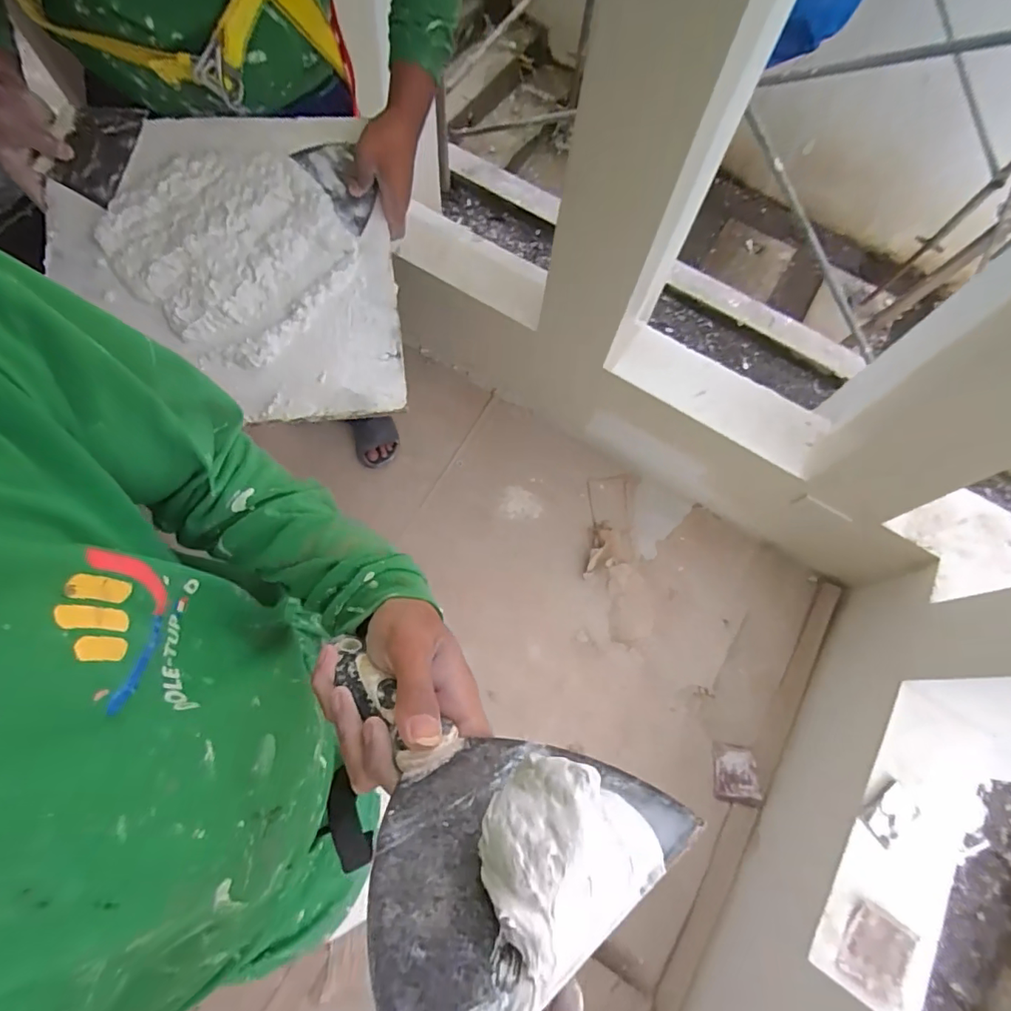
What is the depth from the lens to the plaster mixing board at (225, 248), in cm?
65.4
